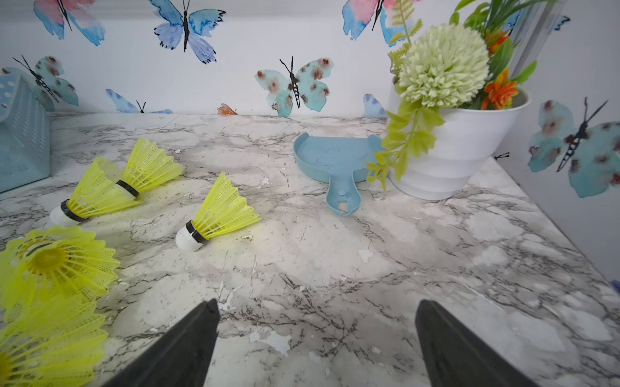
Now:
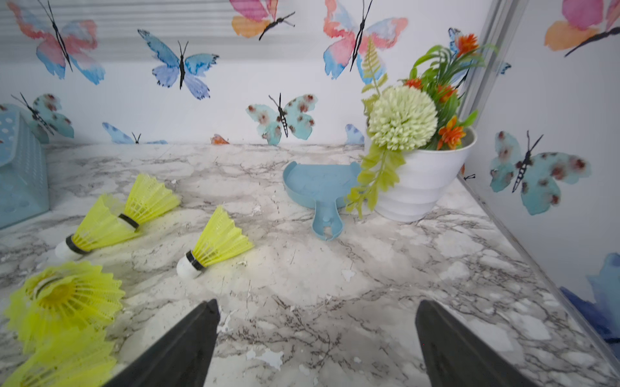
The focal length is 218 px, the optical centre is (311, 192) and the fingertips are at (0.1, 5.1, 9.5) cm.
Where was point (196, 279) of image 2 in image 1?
[197, 252]
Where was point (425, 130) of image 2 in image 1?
[473, 80]
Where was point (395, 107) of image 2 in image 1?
[437, 49]
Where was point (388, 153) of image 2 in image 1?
[422, 111]
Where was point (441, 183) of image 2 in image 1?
[481, 153]
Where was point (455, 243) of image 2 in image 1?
[489, 225]
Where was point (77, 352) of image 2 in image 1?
[66, 323]
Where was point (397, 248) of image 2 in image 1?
[422, 228]
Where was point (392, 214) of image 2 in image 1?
[416, 191]
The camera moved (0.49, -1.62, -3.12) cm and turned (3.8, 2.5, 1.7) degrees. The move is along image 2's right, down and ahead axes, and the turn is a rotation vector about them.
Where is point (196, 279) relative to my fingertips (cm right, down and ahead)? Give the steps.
Same point in image 1: (197, 252)
Lens distortion: small
Corrected for the turn = (197, 252) rotated by (-3.8, -2.5, -1.7) degrees = (184, 273)
Parallax in x = 184 − 196 = -12 px
Pixels from centre = 184 − 311 = -127 px
Depth = (focal length × move right − pixels from centre × move ahead) / parallax = (218 × 0.49 − (-127) × (-3.12)) / (-12) = (106.82 − 396.24) / (-12) = -289.42 / (-12) = 24.1 cm
Right of the camera ≈ -12.8 cm
Down from the camera ≈ 9.1 cm
Offset = (right, down, depth) − fingertips = (-12.8, 9.1, 24.1) − (0.1, 5.1, 9.5) = (-12.9, 4.0, 14.6) cm
Is that point where the fingertips would close? no
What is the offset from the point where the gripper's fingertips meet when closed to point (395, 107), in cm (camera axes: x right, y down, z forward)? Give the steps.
Same point in image 1: (437, 49)
Lens distortion: small
Corrected for the turn = (437, 49) rotated by (-3.8, -2.5, -1.7) degrees = (416, 69)
Parallax in y = 69 − 107 = -38 px
Pixels from centre = 69 − 192 = -123 px
Depth = (focal length × move down − pixels from centre × move ahead) / parallax = (218 × (-1.62) − (-123) × (-3.12)) / (-38) = (-353.16 − 383.76) / (-38) = -736.92 / (-38) = 19.4 cm
Right of the camera ≈ 7.5 cm
Down from the camera ≈ -7.1 cm
Offset = (right, down, depth) − fingertips = (7.5, -7.1, 19.4) − (0.1, 5.1, 9.5) = (7.4, -12.2, 9.9) cm
Is that point where the fingertips would close? no
